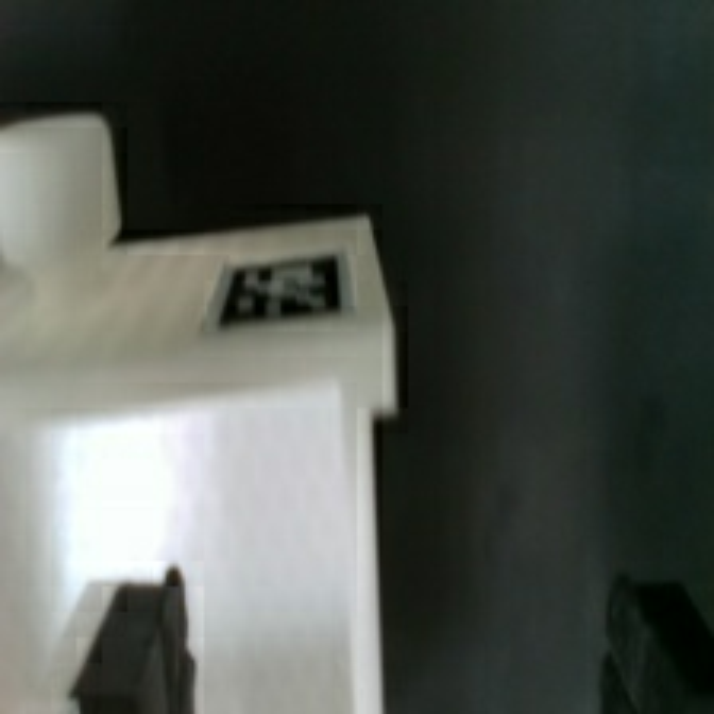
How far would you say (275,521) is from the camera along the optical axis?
12.6 cm

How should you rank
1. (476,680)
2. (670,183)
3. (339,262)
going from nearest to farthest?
(339,262), (670,183), (476,680)

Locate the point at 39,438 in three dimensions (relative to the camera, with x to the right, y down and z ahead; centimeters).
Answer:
(-7.5, 1.1, 11.8)

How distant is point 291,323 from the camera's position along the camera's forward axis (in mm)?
80

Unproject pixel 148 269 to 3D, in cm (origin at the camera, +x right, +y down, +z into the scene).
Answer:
(-4.2, -0.9, 10.0)

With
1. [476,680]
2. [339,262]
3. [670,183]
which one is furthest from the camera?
[476,680]

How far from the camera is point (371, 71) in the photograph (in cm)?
10.8

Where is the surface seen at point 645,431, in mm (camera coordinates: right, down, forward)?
(73, 12, 129)

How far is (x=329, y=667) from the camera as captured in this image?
0.14 meters

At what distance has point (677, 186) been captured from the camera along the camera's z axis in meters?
0.12

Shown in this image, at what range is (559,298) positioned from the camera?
0.397 feet

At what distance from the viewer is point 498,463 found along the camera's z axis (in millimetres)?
128

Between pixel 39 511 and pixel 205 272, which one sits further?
pixel 39 511

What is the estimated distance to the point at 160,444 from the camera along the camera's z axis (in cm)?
12.0

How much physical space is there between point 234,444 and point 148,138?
0.04 m

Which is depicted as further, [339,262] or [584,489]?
[584,489]

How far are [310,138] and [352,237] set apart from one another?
16mm

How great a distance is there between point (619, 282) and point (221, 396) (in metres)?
0.10

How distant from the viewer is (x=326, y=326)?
0.256 ft

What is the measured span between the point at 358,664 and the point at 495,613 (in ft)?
0.21

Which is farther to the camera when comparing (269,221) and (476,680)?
(476,680)

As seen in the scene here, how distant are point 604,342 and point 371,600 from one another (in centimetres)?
7.5

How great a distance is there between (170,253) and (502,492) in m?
0.09
